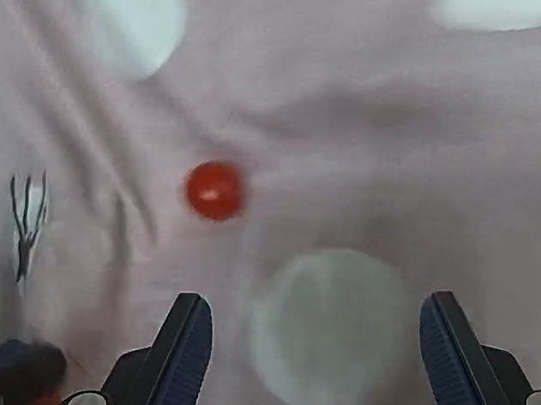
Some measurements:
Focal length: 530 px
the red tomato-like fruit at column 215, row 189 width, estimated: 2.8 cm
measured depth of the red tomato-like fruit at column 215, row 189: 24.0 cm
